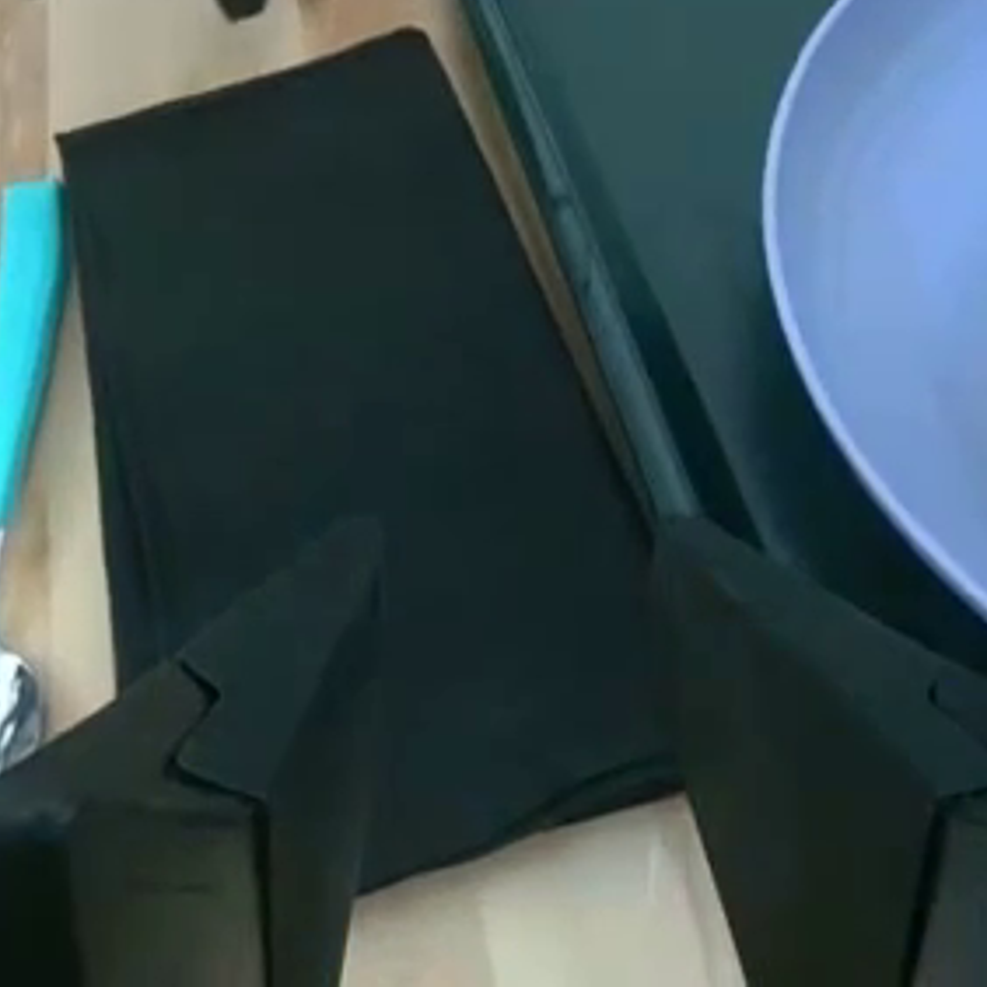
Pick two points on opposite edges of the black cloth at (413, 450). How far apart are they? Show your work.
True size ≈ 12.2 cm
Edge pixels: (107, 546), (585, 398)
Size in pixels = √((585 − 107)² + (546 − 398)²) = 500 px
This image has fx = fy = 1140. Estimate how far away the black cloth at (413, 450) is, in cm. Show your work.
Depth = focal length × true size / size in pixels = 1140 × 12.2 / 500 = 27.8 cm
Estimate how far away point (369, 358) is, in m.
0.294
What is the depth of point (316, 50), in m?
0.366
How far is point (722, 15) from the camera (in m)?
0.338
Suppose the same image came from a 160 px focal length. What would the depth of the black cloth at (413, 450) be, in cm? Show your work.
Depth = focal length × true size / size in pixels = 160 × 12.2 / 500 = 3.9 cm
